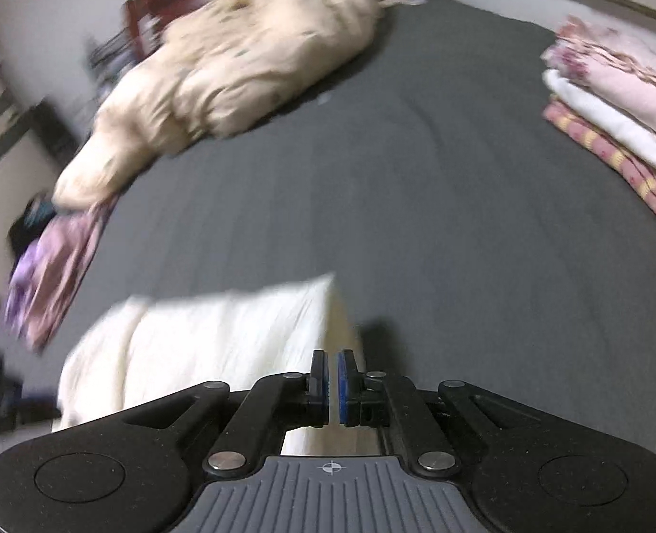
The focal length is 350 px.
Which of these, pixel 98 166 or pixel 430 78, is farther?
pixel 98 166

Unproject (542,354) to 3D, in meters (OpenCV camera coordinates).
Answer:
(0.153, 0.063, 0.217)

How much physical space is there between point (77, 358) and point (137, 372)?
0.085 metres

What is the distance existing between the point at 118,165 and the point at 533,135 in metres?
0.799

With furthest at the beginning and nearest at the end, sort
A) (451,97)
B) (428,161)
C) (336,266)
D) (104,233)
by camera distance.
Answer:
1. (104,233)
2. (451,97)
3. (428,161)
4. (336,266)

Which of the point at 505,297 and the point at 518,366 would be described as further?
the point at 505,297

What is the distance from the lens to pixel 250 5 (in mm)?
937

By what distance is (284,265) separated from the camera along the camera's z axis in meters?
0.370

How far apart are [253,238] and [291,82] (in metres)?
0.388

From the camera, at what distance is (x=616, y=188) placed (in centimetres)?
27.1

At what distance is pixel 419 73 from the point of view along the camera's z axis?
0.590 m

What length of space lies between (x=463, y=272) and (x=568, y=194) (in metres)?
0.146

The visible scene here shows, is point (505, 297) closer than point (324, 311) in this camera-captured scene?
No

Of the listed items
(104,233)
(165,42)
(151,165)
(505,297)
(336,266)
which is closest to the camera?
(505,297)

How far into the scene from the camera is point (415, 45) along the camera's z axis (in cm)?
71.5

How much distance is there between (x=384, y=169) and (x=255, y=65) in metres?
0.377

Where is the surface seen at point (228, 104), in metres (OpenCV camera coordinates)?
(-0.189, -0.310, 0.615)

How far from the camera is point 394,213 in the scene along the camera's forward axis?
365mm

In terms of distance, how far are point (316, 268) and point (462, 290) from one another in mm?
143

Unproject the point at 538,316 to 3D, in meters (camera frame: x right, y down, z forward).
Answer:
(0.160, 0.037, 0.237)

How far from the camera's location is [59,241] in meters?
0.532

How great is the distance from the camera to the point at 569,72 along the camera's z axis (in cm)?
27.2

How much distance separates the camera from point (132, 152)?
0.712 meters
